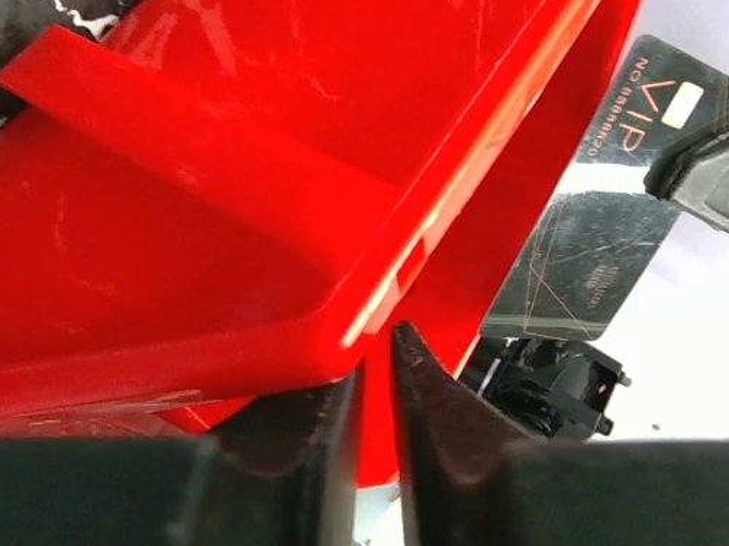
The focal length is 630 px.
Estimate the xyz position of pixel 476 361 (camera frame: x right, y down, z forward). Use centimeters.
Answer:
(8.6, 6.8, 48.2)

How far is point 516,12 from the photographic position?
0.099 m

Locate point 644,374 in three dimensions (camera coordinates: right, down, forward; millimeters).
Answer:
(349, 126, 770)

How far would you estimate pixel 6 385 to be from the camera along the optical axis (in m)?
0.079

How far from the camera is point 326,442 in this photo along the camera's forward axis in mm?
76

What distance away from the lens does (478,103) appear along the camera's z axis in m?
0.091

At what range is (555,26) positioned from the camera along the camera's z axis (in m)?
0.097

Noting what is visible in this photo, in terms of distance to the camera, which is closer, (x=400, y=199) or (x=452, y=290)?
(x=400, y=199)

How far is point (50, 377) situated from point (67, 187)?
0.034 m

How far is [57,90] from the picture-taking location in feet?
0.323

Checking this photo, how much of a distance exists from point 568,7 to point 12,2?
90 mm

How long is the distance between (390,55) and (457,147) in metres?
0.022

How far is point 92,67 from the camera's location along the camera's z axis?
100 mm

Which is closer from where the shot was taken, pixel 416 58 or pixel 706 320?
pixel 416 58

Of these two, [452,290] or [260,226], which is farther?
[452,290]

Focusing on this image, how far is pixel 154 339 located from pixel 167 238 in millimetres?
15

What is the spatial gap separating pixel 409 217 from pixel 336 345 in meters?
0.020

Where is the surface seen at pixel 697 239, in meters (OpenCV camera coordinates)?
(0.350, -0.035, 0.641)

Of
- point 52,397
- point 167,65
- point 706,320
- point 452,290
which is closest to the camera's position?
point 52,397

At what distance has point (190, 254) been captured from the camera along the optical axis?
8.9cm

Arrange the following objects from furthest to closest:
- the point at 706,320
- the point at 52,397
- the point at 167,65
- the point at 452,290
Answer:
the point at 706,320, the point at 452,290, the point at 167,65, the point at 52,397

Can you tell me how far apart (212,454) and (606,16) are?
17.2 centimetres

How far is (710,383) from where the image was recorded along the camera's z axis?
72.5 cm
